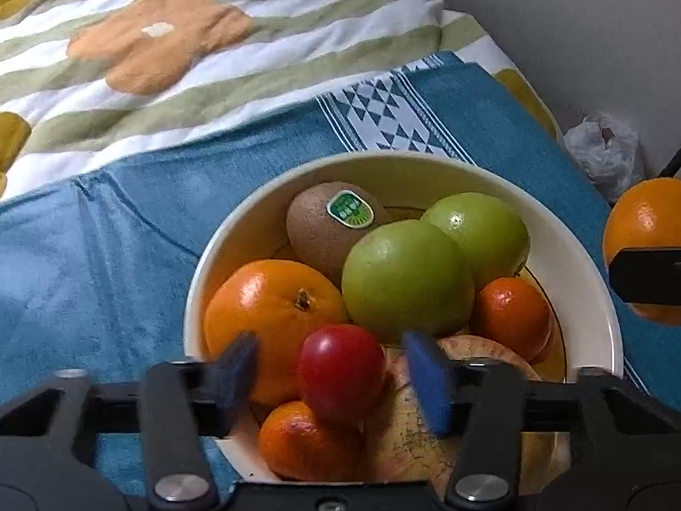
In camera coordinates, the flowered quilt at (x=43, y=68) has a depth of 0.649m.
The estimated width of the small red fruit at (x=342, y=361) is 0.030m.
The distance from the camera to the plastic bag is 0.763m.
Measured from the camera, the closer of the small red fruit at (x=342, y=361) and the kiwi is the small red fruit.
